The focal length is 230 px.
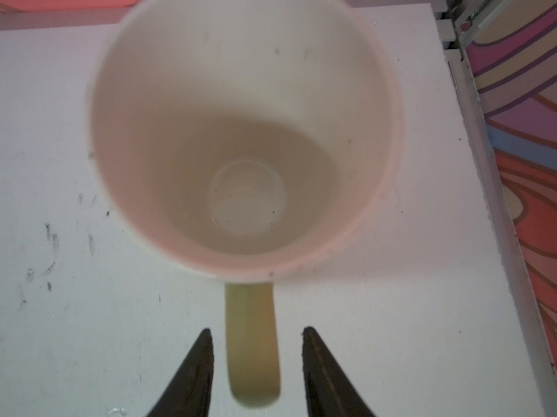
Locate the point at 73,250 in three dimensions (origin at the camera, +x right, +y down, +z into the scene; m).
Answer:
(-0.134, 0.026, 0.138)

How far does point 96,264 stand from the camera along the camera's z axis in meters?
0.139

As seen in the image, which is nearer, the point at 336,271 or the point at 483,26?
the point at 336,271

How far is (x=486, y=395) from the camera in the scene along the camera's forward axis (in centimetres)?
15.8

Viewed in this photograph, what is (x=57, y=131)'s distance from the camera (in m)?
0.150

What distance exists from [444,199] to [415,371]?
10.8 centimetres

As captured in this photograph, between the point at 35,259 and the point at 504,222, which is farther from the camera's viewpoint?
the point at 504,222

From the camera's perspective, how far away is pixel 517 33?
22.3cm

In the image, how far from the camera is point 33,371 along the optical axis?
0.408 feet

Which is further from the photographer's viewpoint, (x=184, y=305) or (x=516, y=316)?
(x=516, y=316)

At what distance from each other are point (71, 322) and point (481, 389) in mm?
256

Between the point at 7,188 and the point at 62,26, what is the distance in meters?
0.133

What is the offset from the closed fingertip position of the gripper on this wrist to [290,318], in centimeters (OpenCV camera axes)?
(1.8, 1.5, 5.6)

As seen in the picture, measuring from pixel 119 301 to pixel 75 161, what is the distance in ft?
0.315

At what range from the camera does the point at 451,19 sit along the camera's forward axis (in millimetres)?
234

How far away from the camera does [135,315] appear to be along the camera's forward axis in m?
0.137

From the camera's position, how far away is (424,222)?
17.3 centimetres

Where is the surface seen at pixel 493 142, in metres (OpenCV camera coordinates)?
(0.204, -0.060, 0.249)

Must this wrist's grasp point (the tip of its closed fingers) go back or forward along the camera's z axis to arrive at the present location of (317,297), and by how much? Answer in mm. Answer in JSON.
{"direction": "forward", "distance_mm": 61}

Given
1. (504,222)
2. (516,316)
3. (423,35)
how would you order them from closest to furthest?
(516,316)
(423,35)
(504,222)

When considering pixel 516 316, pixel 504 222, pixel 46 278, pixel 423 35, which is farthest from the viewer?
pixel 504 222

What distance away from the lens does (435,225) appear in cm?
17.4

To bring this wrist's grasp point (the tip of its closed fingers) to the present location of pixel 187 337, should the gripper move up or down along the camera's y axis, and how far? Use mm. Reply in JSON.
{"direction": "down", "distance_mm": 25}

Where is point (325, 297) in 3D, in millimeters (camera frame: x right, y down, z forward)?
(29, 54, 155)

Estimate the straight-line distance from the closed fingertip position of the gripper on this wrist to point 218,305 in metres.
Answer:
0.059

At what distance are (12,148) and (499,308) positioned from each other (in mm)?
345

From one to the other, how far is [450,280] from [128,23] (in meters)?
0.209
